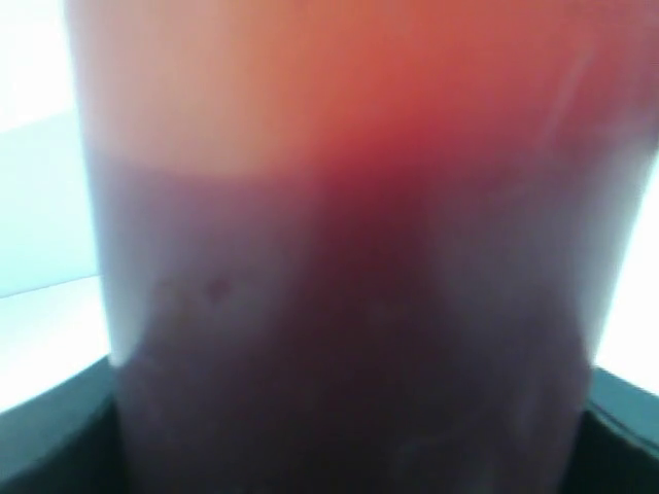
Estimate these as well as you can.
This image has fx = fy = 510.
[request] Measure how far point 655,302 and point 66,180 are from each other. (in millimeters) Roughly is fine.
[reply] About 354 mm.
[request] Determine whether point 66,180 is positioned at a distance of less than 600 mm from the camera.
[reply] Yes.
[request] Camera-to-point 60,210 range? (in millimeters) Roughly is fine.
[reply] About 285 mm.
